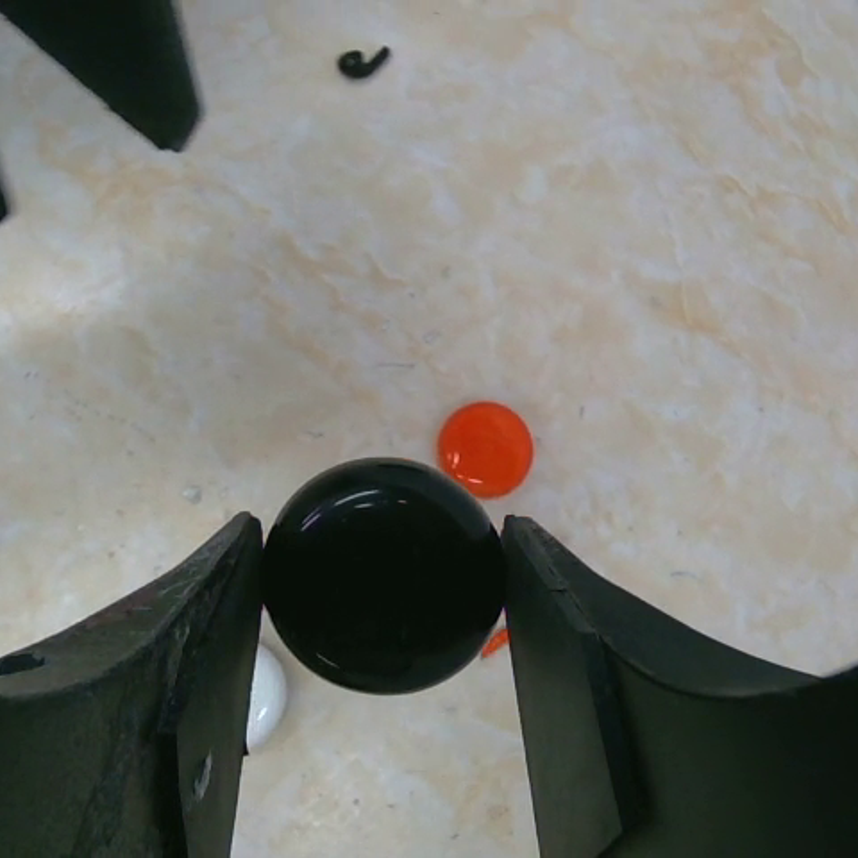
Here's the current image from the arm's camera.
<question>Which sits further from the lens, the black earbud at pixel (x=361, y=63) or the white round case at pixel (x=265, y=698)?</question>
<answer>I think the black earbud.</answer>
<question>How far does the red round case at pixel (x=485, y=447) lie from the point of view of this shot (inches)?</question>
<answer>I'd say 13.7 inches.</answer>
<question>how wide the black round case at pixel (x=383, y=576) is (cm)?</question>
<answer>Roughly 4.6 centimetres.</answer>
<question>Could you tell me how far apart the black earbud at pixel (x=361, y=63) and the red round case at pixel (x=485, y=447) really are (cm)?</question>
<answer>I get 22.8 centimetres.</answer>
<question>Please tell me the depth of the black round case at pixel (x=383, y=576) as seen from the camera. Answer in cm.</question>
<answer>Roughly 13.2 centimetres.</answer>
